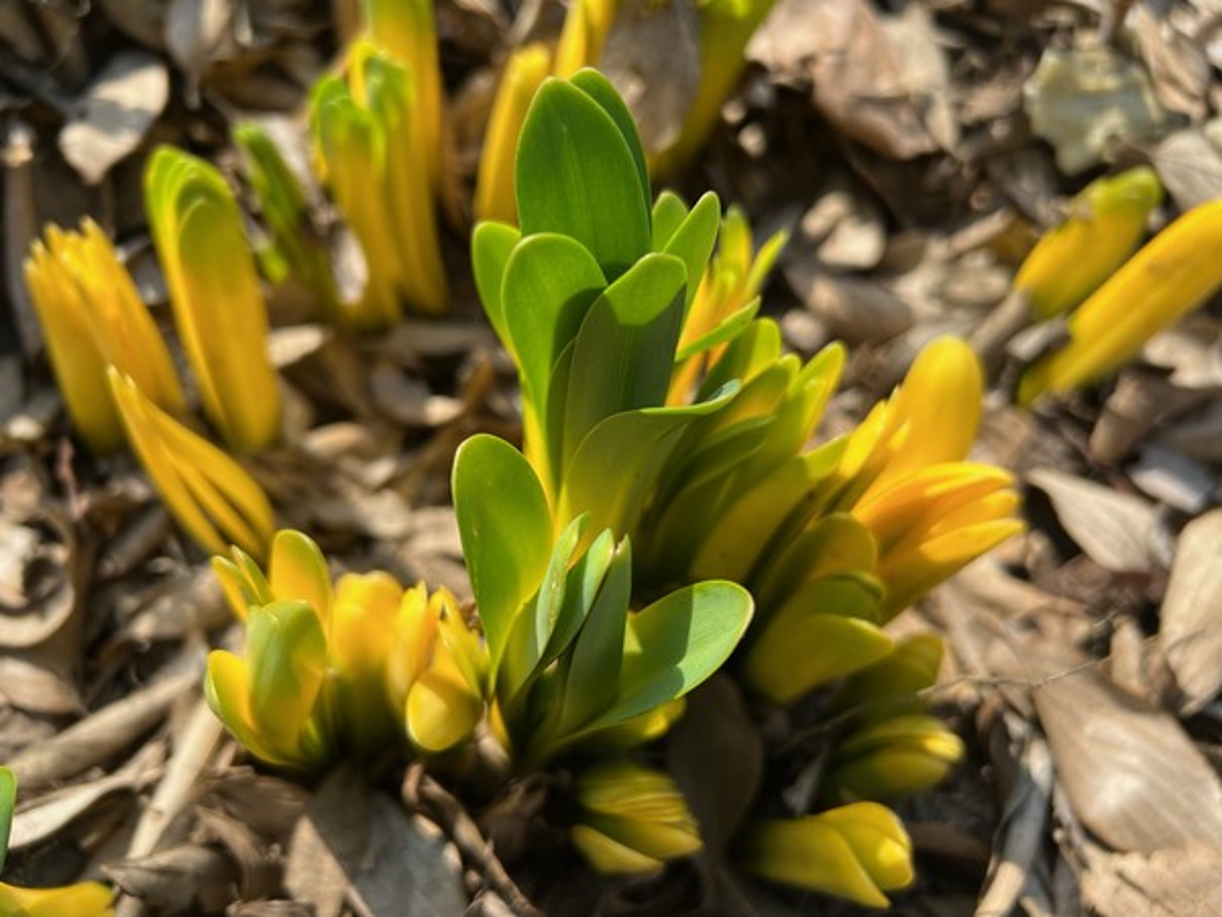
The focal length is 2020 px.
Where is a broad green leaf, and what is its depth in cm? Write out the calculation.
Position in the image: (500, 532)
Edge pixels: (493, 437), (495, 669)
Size in pixels = √((495 - 493)² + (669 - 437)²) = 232 px
Real size ≈ 4.5 cm
Distance = focal length × real size / size in pixels = 2020 × 4.5 / 232 = 39.2 cm
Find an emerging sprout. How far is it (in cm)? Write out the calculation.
Position in the image: (214, 294)
Edge pixels: (170, 147), (255, 449)
Size in pixels = √((255 - 170)² + (449 - 147)²) = 314 px
Real size ≈ 7.3 cm
Distance = focal length × real size / size in pixels = 2020 × 7.3 / 314 = 47.0 cm
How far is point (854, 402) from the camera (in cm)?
55.7
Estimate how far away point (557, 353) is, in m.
0.398
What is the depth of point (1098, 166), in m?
0.589
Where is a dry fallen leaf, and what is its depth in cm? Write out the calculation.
Position in the image: (1090, 104)
Edge pixels: (1023, 100), (1165, 113)
Size in pixels = √((1165 - 1023)² + (113 - 100)²) = 143 px
Real size ≈ 4.2 cm
Distance = focal length × real size / size in pixels = 2020 × 4.2 / 143 = 59.3 cm
